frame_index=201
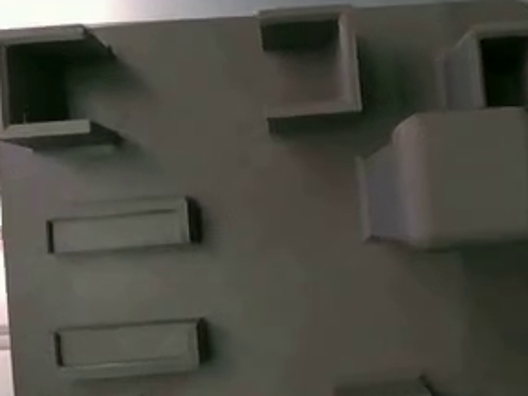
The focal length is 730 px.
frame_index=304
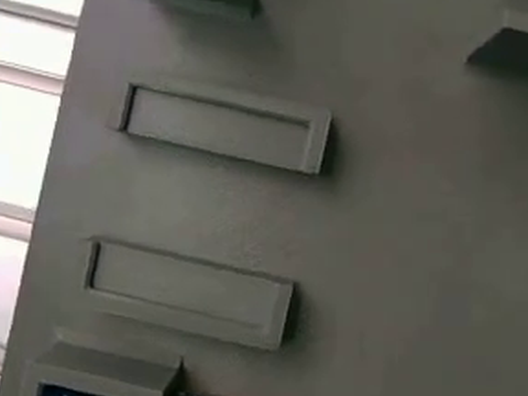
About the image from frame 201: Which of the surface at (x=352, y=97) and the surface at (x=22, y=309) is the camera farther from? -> The surface at (x=22, y=309)
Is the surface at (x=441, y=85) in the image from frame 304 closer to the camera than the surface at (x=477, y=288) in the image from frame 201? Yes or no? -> Yes
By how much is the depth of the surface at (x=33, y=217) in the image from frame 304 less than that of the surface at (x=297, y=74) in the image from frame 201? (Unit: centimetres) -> 8.0cm
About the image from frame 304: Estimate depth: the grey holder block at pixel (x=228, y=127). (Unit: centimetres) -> 19.4cm
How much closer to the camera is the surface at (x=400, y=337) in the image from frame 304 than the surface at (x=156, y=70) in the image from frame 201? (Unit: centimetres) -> 8.8cm
